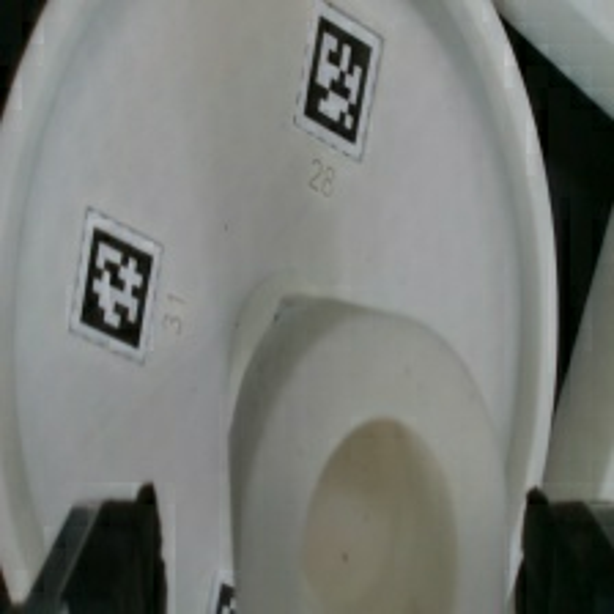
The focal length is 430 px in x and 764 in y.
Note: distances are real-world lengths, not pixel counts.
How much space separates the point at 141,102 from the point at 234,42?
1.33 inches

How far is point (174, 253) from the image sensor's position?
155 millimetres

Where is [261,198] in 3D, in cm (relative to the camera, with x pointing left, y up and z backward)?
(1.8, 2.1, -15.8)

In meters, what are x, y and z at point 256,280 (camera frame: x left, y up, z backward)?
(0.020, 0.004, -0.161)

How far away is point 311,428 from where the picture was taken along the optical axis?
0.065 meters

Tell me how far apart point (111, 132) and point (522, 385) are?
0.547 feet

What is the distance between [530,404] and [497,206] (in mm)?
48

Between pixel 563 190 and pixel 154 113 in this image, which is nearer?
pixel 154 113

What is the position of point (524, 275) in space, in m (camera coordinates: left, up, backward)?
(-0.086, 0.006, -0.174)

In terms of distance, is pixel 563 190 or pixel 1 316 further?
pixel 563 190

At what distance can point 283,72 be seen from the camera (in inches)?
6.07

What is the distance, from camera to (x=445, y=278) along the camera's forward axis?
172 mm

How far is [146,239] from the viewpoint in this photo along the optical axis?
0.153 m

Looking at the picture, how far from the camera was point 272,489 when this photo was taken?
0.065m

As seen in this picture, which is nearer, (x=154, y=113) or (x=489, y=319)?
(x=154, y=113)

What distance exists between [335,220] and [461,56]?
0.057m

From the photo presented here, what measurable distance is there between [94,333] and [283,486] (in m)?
0.115

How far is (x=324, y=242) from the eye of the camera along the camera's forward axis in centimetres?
16.3

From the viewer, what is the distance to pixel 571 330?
0.605 feet

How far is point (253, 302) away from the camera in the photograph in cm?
16.1
